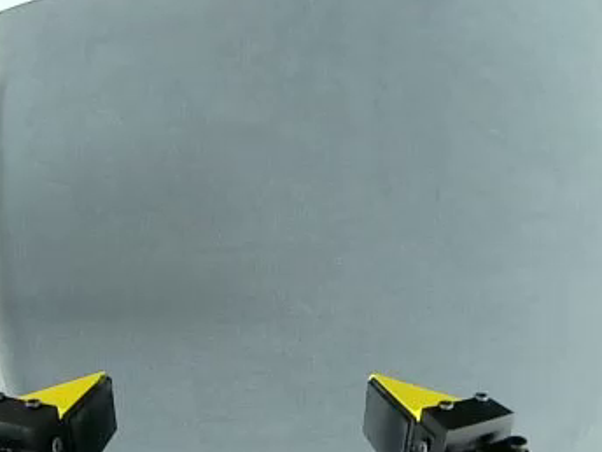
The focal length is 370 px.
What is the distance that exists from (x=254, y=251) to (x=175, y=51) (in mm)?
175

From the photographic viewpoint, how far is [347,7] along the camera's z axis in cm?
29.1

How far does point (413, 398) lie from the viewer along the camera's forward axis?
94 millimetres

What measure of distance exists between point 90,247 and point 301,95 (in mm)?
204

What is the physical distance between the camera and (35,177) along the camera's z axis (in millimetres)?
245

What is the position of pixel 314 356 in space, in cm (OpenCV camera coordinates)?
(1.2, 10.0, 27.5)

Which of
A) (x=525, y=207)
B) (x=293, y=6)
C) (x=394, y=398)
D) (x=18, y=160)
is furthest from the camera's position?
(x=525, y=207)

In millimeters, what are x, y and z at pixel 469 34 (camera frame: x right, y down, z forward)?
(178, -193, 312)

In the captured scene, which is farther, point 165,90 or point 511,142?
point 511,142

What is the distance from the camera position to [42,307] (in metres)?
0.242

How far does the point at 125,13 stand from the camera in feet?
0.855

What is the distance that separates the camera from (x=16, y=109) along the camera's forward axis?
24.2cm

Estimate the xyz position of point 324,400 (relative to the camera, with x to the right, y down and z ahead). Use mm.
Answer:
(23, 139, 275)

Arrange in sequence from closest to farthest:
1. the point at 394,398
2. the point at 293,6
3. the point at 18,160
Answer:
the point at 394,398 < the point at 18,160 < the point at 293,6

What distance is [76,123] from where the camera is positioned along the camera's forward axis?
252mm

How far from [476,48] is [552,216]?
0.592ft

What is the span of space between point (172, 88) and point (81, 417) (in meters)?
0.252

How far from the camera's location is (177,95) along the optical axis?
0.266 metres

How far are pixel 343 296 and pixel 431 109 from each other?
0.577ft

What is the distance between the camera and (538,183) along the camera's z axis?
316 mm

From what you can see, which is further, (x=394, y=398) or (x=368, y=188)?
(x=368, y=188)

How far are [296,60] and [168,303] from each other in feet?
0.712
